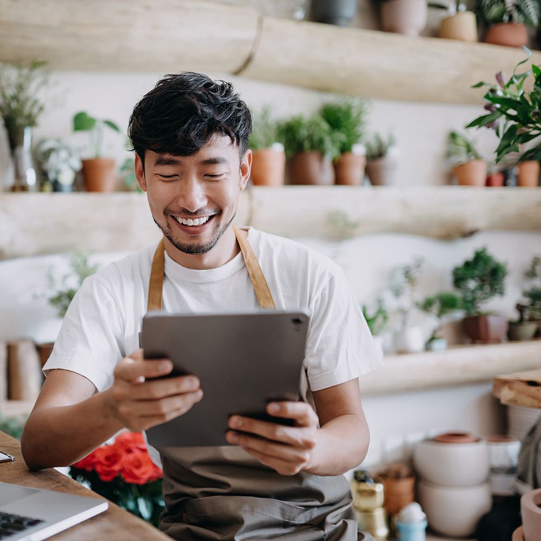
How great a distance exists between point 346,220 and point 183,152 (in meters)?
1.97

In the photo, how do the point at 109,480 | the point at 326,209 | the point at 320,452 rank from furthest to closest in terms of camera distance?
the point at 326,209
the point at 109,480
the point at 320,452

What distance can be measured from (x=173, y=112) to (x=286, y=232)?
180 centimetres

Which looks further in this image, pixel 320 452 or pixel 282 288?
pixel 282 288

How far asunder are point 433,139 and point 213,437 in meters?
3.11

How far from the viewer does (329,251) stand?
3494 mm

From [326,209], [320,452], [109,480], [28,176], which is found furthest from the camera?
[326,209]

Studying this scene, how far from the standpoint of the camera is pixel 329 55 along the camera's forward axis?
317cm

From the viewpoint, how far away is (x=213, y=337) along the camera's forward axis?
993 mm

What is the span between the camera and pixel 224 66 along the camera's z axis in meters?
3.06

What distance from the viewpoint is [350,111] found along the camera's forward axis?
338cm

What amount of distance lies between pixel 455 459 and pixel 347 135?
1769 millimetres

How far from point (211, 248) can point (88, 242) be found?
1.34 metres

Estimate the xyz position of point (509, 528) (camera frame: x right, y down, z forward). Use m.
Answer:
(1.17, 1.26, 3.19)

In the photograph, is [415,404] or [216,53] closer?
[216,53]

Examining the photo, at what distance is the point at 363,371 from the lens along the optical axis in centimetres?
147

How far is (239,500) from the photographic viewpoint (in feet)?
4.51

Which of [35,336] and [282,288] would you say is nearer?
[282,288]

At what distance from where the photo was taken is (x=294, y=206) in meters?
3.16

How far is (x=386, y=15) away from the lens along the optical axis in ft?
11.3

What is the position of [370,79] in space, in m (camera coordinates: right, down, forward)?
(0.51, -0.98, 3.34)

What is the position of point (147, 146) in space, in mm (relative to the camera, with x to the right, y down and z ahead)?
(-275, -279, 1468)

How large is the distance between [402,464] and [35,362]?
6.85 ft
